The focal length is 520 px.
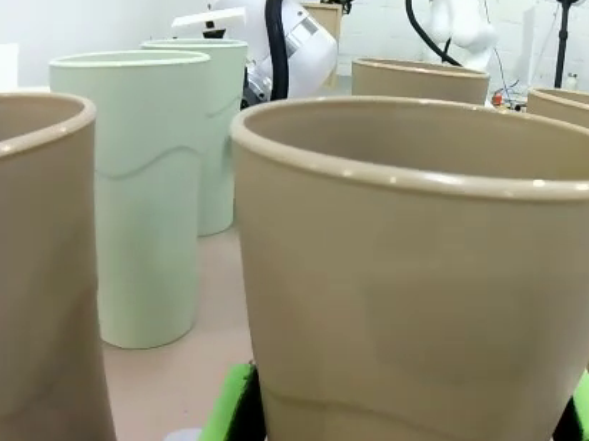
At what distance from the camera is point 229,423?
0.108 m

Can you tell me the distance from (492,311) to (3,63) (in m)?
1.406

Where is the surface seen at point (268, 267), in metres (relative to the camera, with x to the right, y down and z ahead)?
(-0.004, 0.007, 0.078)

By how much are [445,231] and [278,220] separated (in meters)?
0.024

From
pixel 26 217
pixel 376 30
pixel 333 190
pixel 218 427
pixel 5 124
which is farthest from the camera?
pixel 376 30

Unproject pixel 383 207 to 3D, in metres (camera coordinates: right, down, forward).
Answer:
(0.010, -0.002, 0.060)

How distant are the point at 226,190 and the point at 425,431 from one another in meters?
0.389

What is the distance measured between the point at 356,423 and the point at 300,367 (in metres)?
0.013

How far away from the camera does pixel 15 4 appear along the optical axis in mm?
1610

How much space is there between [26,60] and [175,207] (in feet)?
6.203

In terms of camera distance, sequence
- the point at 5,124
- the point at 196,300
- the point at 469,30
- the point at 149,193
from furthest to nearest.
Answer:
the point at 469,30, the point at 196,300, the point at 149,193, the point at 5,124

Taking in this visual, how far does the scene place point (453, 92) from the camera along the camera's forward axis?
0.273m

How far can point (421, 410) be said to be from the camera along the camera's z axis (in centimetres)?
7.3

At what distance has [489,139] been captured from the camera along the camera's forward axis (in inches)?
4.78

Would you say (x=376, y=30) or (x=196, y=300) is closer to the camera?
(x=196, y=300)

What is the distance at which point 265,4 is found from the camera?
1.797ft

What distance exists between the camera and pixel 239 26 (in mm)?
531

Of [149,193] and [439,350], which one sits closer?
[439,350]

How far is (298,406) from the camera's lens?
0.084 m

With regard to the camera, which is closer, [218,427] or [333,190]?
[333,190]

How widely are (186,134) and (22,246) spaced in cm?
18.0

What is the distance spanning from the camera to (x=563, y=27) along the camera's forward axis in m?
1.729

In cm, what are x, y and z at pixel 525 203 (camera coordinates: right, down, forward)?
(2.7, -0.2, 5.6)
